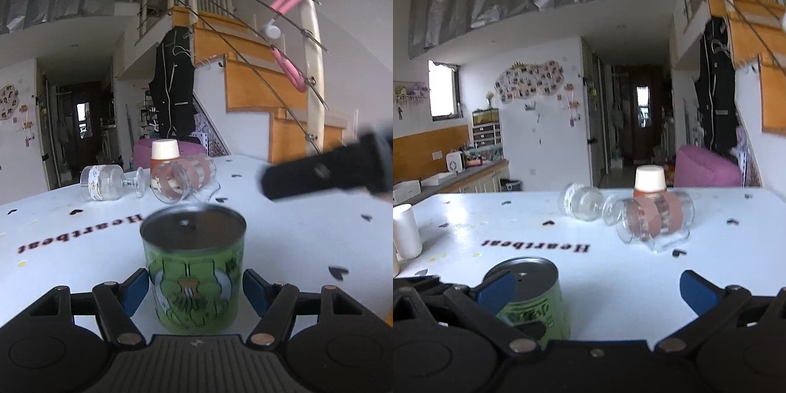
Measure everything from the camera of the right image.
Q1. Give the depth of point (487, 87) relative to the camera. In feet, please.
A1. 9.6

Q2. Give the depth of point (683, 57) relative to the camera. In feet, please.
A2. 6.0

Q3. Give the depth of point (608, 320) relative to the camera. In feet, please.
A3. 0.9

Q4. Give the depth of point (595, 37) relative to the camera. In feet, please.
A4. 8.6

